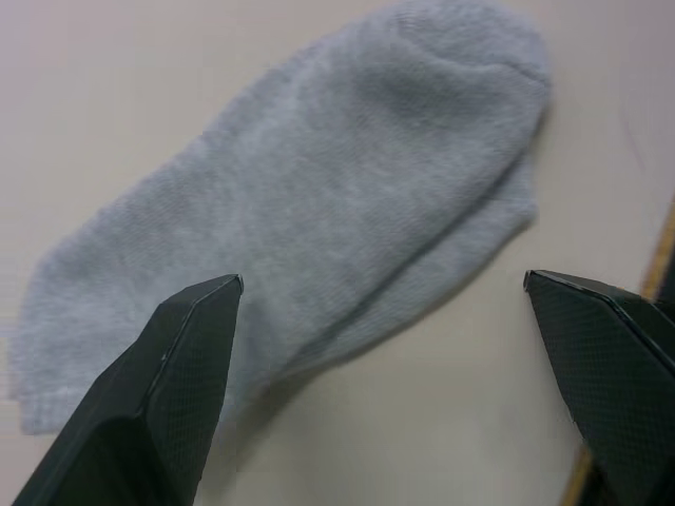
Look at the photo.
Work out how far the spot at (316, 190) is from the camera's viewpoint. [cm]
11.3 cm
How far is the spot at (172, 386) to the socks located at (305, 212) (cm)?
6.2 cm
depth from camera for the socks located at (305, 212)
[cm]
11.4 cm
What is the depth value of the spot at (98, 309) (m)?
0.120 m
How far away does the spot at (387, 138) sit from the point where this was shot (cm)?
11.0 cm
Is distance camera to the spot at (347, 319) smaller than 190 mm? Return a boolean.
True
